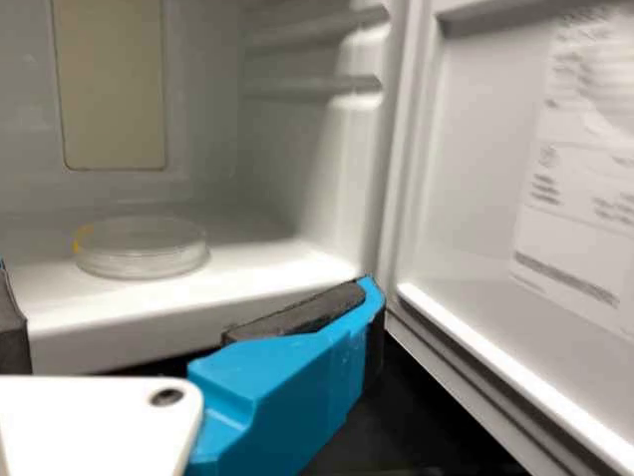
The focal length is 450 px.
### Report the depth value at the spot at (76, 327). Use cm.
26

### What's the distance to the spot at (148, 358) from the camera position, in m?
0.29

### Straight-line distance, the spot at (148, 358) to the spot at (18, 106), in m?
0.32

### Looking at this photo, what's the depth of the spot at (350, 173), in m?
0.34

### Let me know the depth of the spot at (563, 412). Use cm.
19

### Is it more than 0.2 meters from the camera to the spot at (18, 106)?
yes

